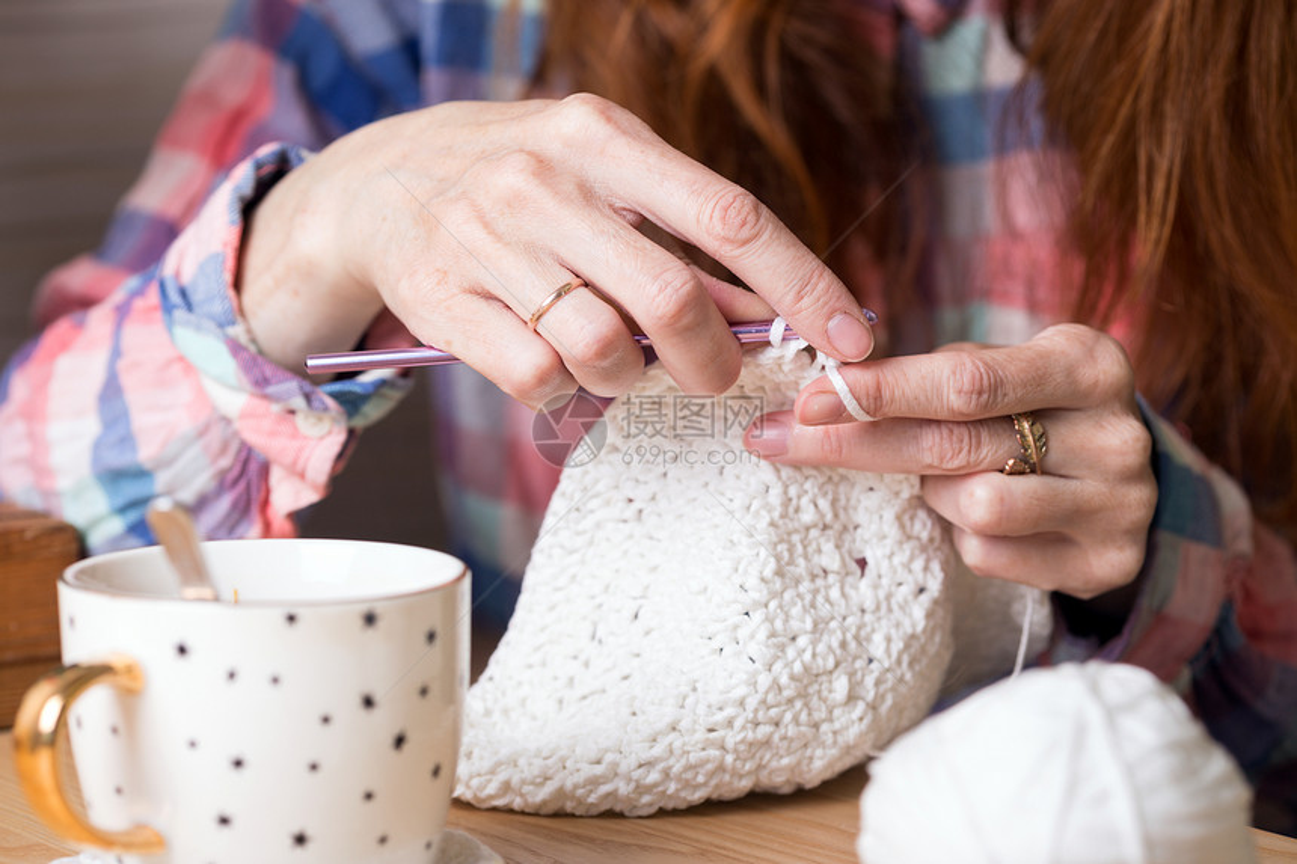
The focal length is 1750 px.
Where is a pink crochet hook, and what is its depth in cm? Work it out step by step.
Position in the image: (438, 355)
Opposite edges: (306, 364), (876, 318)
Size in pixels = √((876 - 306)² + (364 - 318)²) = 572 px
Actual size ≈ 16.0 cm
Depth = focal length × actual size / size in pixels = 1750 × 16.0 / 572 = 49.0 cm
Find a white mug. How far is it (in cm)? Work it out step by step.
Position in the image: (258, 703)
Opposite edges: (14, 735), (466, 680)
Size in pixels = √((466 - 14)² + (735 - 680)²) = 455 px
Actual size ≈ 10.4 cm
Depth = focal length × actual size / size in pixels = 1750 × 10.4 / 455 = 40.0 cm
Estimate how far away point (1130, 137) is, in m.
0.674
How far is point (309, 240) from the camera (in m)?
0.591
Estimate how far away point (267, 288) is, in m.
0.612
